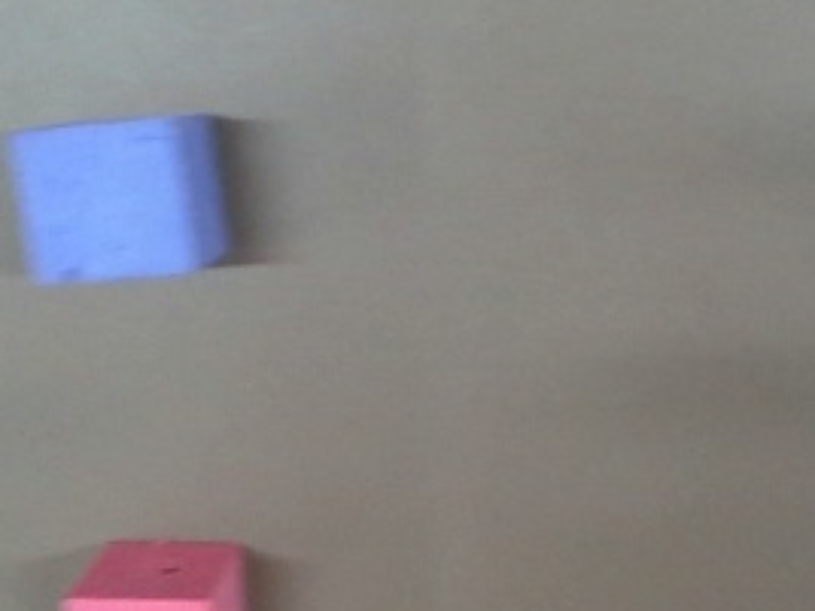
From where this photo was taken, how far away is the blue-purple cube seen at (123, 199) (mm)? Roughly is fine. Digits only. 441
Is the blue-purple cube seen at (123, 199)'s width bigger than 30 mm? Yes.
